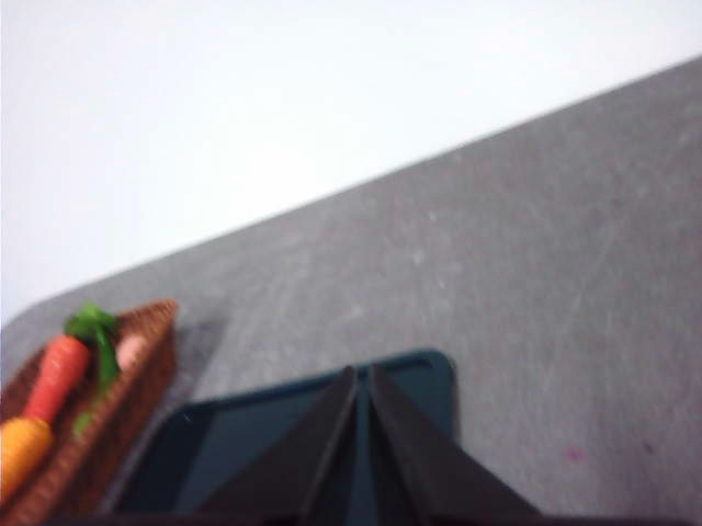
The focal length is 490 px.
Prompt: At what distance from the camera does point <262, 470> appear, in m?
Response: 0.075 m

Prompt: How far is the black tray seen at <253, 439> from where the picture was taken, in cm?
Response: 37.4 cm

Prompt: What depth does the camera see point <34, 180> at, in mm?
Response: 808 mm

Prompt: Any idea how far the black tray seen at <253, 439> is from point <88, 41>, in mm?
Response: 607 mm

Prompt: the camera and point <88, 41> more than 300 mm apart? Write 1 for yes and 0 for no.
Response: 1

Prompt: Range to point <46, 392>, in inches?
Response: 19.4 in

